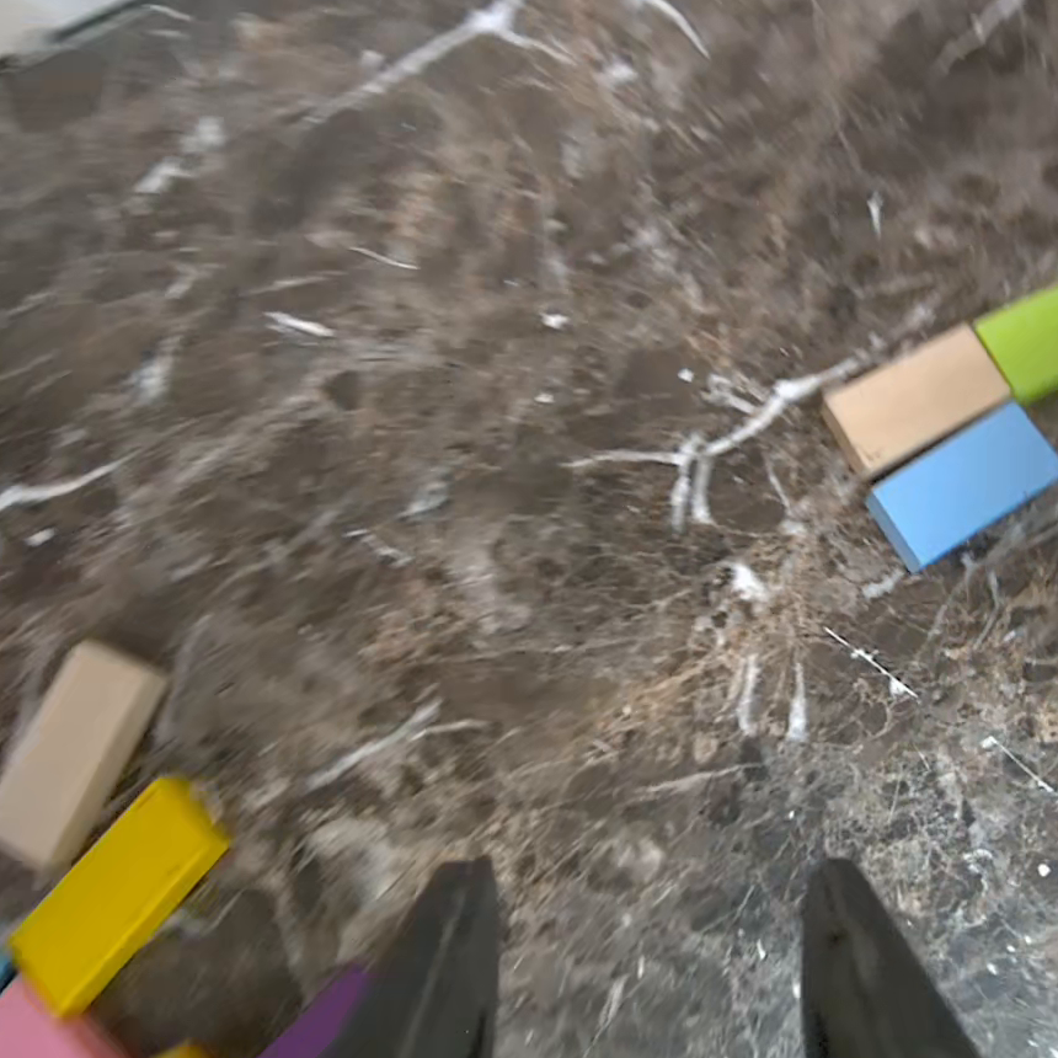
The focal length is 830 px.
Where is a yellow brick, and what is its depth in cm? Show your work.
Position in the image: (139, 870)
Opposite edges: (80, 860), (156, 931)
Apparent size = sqrt((156 - 80)^2 + (931 - 860)^2) = 104 px
Actual size ≈ 3.2 cm
Distance from the camera = focal length * actual size / apparent size = 830 * 3.2 / 104 = 25.5 cm
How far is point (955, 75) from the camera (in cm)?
35.5
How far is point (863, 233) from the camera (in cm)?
33.2
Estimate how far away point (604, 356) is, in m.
0.321
